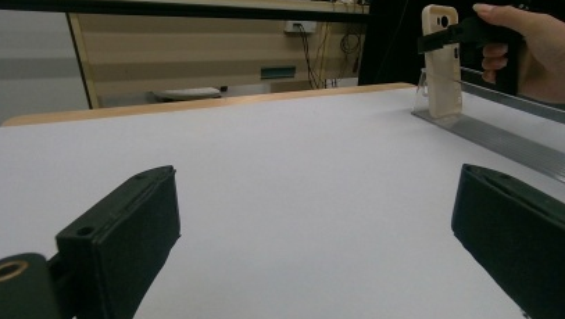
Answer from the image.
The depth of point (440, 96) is 45 centimeters.
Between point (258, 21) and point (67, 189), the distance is 138 centimeters.
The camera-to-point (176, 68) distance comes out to 139 centimeters.
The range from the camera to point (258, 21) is 145 centimeters.
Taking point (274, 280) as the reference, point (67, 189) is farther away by 6 centimeters.
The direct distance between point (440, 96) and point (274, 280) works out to 39 centimeters.
